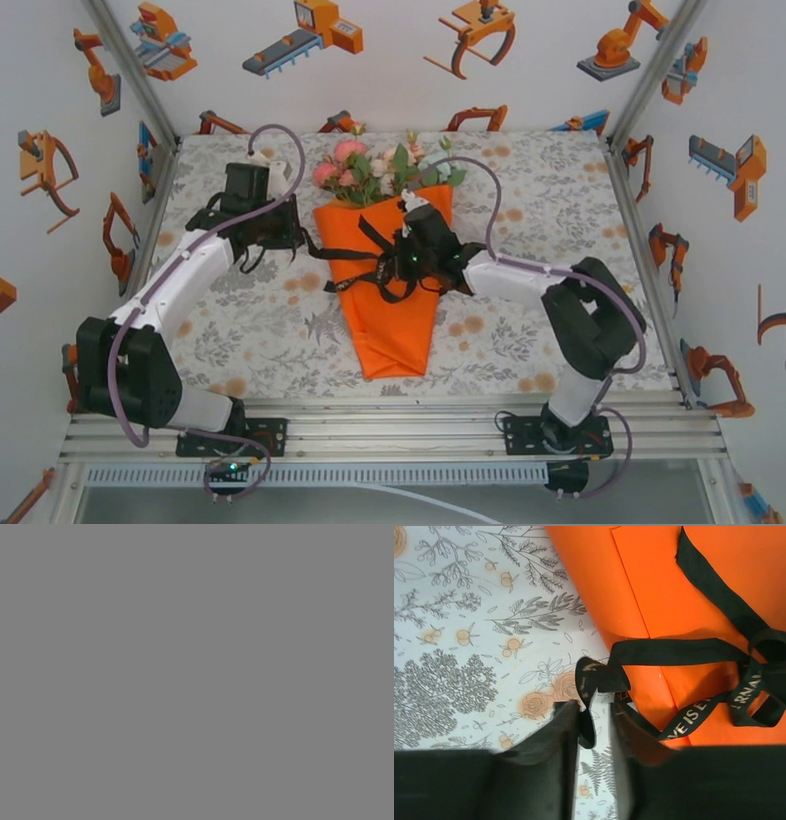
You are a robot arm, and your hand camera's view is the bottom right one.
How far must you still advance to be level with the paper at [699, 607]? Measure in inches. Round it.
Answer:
around 5 in
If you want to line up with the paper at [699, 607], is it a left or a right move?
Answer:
right
